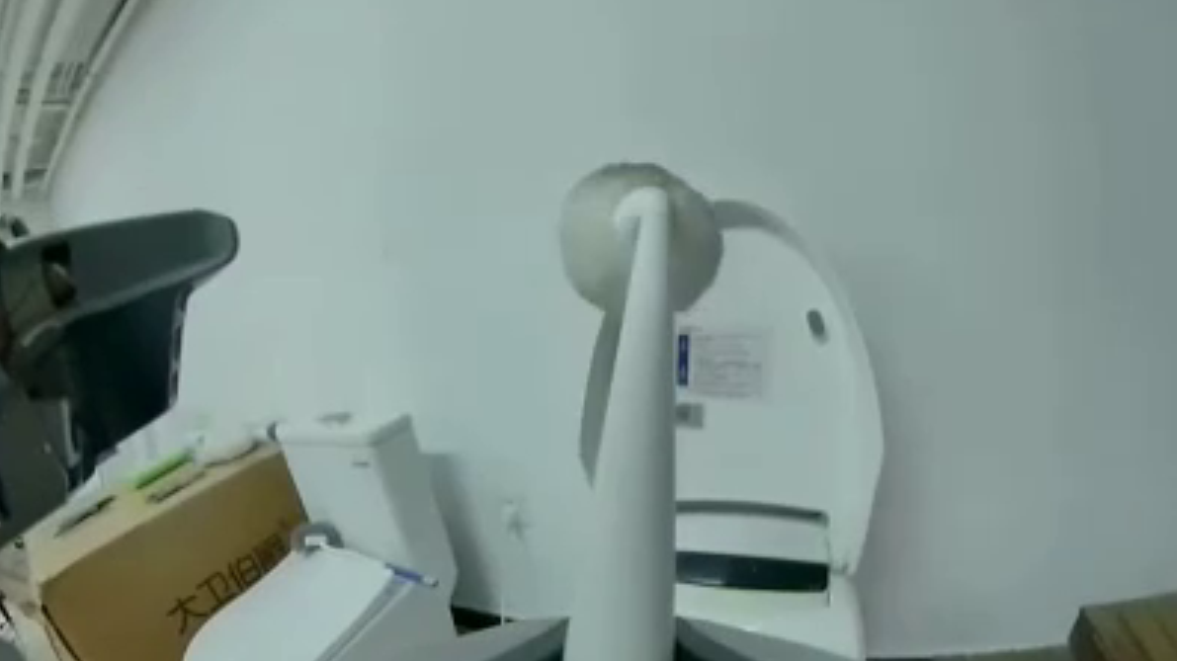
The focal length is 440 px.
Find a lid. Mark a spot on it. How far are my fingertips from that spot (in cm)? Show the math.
Where the fingertips would meet: at (601, 608), depth ≈ 10.7 cm
Lid: at (781, 419), depth ≈ 63.3 cm
Ahead = object depth - fingertip depth = 63.3 - 10.7 = 52.6 cm
Right of the fingertips ≈ 23.0 cm
Down from the fingertips ≈ -2.2 cm
Straight-line distance = √(ahead² + right² + down²) = √(52.6² + 23.0² + (-2.2)²) = 57.5 cm
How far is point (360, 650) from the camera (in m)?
0.677
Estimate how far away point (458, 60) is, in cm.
67.9
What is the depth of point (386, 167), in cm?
78.7
